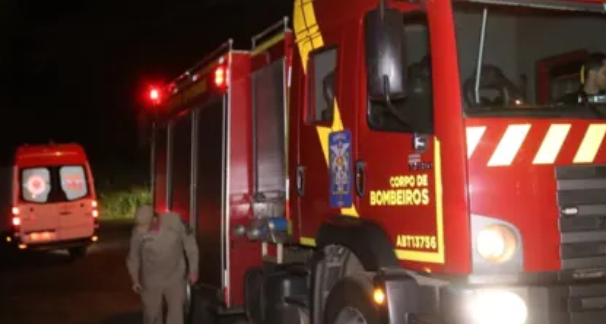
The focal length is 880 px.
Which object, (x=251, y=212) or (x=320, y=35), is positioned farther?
(x=251, y=212)

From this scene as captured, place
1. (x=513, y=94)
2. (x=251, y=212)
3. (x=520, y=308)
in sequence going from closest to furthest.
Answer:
1. (x=520, y=308)
2. (x=513, y=94)
3. (x=251, y=212)

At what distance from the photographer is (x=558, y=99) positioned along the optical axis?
5321mm

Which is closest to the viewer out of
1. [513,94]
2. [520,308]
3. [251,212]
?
[520,308]

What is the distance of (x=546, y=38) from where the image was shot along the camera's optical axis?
606 centimetres

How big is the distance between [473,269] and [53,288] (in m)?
11.1

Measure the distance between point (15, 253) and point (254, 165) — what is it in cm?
1227

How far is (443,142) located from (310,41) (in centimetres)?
192

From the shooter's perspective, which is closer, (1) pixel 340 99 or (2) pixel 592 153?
(2) pixel 592 153

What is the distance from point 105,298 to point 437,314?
29.6ft

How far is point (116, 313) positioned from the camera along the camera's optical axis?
11.6m

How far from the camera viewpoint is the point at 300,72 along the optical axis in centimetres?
649

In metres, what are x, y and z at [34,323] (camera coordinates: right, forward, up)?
(-3.23, 10.91, -1.95)

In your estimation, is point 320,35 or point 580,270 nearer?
point 580,270

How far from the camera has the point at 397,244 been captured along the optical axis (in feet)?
17.1

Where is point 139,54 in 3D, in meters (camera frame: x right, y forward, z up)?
(-6.92, 37.77, 4.57)

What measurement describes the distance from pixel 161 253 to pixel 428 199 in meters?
3.70

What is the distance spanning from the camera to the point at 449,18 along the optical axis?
482 centimetres

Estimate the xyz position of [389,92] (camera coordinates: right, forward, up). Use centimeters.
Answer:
(46, 467, 37)

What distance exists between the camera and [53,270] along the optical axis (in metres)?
17.5

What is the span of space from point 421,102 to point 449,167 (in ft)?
1.67

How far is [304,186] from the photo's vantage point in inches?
253

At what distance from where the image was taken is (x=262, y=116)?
7600 mm
